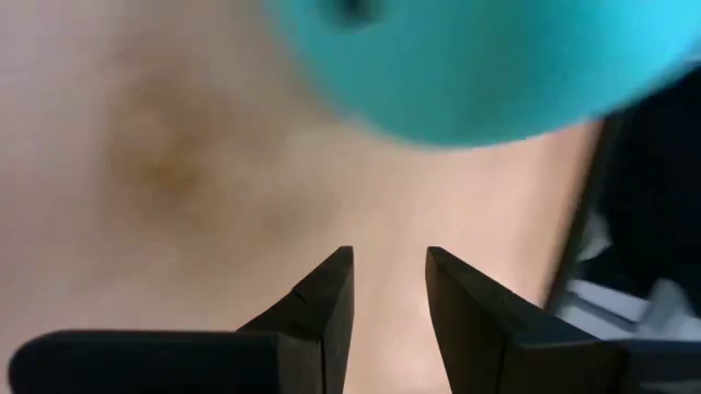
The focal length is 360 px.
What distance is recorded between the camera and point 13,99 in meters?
0.076

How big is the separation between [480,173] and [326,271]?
0.114 m

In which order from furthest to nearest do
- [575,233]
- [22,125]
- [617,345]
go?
[575,233]
[22,125]
[617,345]

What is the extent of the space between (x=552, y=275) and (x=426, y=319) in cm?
12.4

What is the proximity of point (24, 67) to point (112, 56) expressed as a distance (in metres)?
0.016

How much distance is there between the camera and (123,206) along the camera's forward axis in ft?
0.302

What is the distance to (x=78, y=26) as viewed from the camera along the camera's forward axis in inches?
3.10

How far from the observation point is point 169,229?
0.100 meters

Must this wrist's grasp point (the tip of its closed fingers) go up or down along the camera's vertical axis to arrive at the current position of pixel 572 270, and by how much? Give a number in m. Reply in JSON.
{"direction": "down", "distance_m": 0.030}

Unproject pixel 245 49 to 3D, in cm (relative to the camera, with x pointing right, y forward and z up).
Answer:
(-3.0, 9.9, 4.3)

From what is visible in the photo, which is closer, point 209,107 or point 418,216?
point 209,107

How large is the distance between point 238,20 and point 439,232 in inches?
4.67

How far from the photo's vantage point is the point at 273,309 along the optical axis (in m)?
0.066

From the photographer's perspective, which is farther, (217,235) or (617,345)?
(217,235)

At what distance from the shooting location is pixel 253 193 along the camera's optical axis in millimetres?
111

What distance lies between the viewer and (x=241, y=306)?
0.118 m

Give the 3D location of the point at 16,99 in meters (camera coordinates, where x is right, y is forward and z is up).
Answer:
(-0.073, 0.076, 0.022)

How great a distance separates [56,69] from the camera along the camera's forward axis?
7.8cm

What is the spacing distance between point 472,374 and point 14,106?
0.113 m

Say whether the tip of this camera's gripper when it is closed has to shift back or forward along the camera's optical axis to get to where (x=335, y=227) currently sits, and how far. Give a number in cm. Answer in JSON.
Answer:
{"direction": "forward", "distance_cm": 2.2}

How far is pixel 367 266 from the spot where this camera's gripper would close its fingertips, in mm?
37

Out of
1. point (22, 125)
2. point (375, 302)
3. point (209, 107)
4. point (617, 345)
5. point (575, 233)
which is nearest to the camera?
point (617, 345)

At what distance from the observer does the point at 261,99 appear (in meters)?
0.105

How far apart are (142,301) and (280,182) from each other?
0.173 ft

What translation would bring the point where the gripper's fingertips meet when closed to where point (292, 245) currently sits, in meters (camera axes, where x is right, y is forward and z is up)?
(-0.031, 0.014, 0.003)

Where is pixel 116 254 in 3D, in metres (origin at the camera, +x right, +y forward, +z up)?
(-0.063, 0.094, -0.014)

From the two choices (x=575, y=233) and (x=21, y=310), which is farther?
(x=575, y=233)
